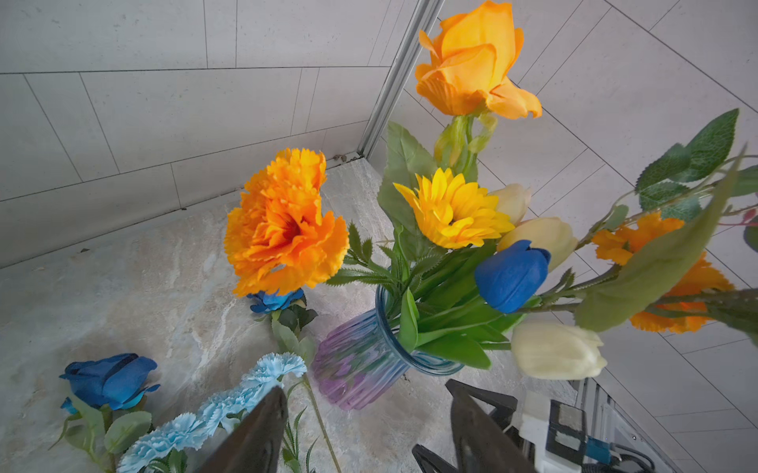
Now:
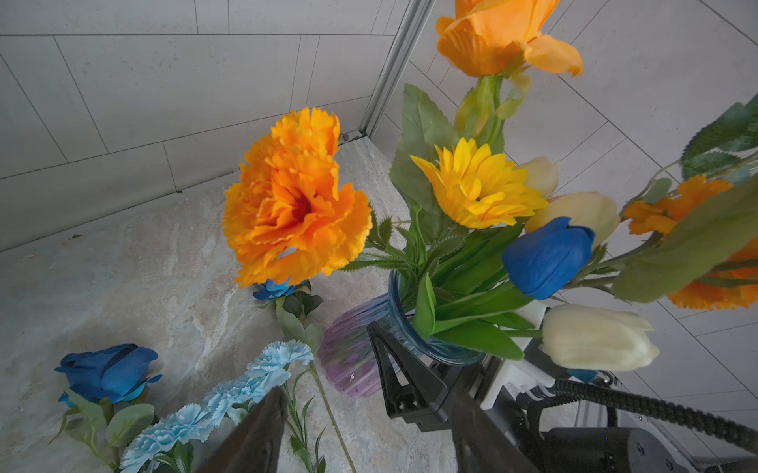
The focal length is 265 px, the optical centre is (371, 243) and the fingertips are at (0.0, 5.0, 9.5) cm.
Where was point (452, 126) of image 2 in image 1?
[431, 157]
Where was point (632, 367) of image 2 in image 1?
[583, 375]
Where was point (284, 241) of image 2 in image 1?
[274, 258]
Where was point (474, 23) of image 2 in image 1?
[445, 74]
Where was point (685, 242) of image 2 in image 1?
[633, 278]
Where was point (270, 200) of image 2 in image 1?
[264, 224]
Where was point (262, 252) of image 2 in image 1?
[256, 267]
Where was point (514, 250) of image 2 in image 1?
[482, 268]
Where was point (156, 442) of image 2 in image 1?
[152, 449]
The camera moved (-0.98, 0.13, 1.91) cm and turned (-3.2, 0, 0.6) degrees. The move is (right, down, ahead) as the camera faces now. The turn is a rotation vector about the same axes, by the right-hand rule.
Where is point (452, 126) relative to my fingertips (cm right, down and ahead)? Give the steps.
In image 1: (431, 157)
Lens distortion: small
With the camera's turn undone = (431, 157) rotated by (3.2, 0, -0.6) degrees = (431, 140)
Parallax in x = 431 − 452 = -21 px
Pixels from centre = 431 − 371 = 60 px
Depth = (focal length × move right − pixels from centre × move ahead) ÷ parallax = (265 × (-0.98) − 60 × 1.91) ÷ (-21) = (-259.7 − 114.6) ÷ (-21) = -374.3 ÷ (-21) = 17.8 cm
Right of the camera ≈ 5.5 cm
Down from the camera ≈ -7.4 cm
Offset = (right, down, depth) − fingertips = (5.5, -7.4, 17.8) − (0.0, 5.0, 9.5) = (5.5, -12.4, 8.3) cm
Between the fingers? no
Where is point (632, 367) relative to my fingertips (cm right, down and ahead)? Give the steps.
In image 1: (583, 375)
Lens distortion: small
With the camera's turn undone = (583, 375) rotated by (3.2, 0, -0.6) degrees = (579, 355)
Parallax in x = 579 − 632 = -53 px
Pixels from centre = 579 − 371 = 208 px
Depth = (focal length × move right − pixels from centre × move ahead) ÷ parallax = (265 × (-0.98) − 208 × 1.91) ÷ (-53) = (-259.7 − 397.28) ÷ (-53) = -656.98 ÷ (-53) = 12.4 cm
Right of the camera ≈ 12.3 cm
Down from the camera ≈ 5.5 cm
Offset = (right, down, depth) − fingertips = (12.3, 5.5, 12.4) − (0.0, 5.0, 9.5) = (12.3, 0.5, 2.9) cm
Between the fingers? no
